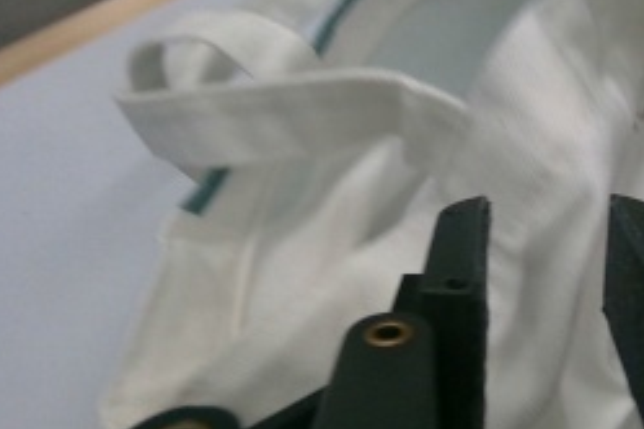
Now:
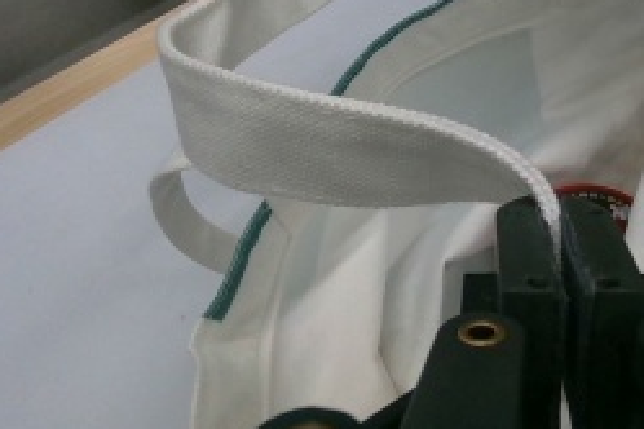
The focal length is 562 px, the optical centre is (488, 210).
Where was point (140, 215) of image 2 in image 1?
[140, 149]
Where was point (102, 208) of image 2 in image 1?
[102, 141]
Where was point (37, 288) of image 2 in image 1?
[32, 215]
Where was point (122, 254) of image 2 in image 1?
[120, 185]
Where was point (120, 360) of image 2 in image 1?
[111, 286]
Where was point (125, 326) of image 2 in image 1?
[118, 254]
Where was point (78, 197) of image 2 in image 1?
[79, 131]
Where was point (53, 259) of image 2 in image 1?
[49, 188]
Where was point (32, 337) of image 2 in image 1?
[24, 261]
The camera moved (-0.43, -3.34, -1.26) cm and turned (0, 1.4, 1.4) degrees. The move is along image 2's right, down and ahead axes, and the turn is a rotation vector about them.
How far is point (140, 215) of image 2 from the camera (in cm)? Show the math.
In image 1: (140, 149)
Lens distortion: small
Without the rotation = (140, 149) rotated by (0, -1.4, -1.4) degrees = (119, 157)
Shift in y = 157 − 215 = -58 px
Pixels from centre = 157 − 210 = -53 px
Depth = (focal length × move down − pixels from centre × move ahead) ÷ shift = (562 × (-3.34) − (-53) × (-1.26)) ÷ (-58) = (-1877.08 − 66.78) ÷ (-58) = -1943.86 ÷ (-58) = 33.5 cm
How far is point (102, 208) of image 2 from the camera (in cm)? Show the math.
In image 1: (102, 141)
Lens distortion: small
Without the rotation = (102, 141) rotated by (0, -1.4, -1.4) degrees = (80, 150)
Shift in y = 150 − 208 = -58 px
Pixels from centre = 150 − 210 = -60 px
Depth = (focal length × move down − pixels from centre × move ahead) ÷ shift = (562 × (-3.34) − (-60) × (-1.26)) ÷ (-58) = (-1877.08 − 75.6) ÷ (-58) = -1952.68 ÷ (-58) = 33.7 cm
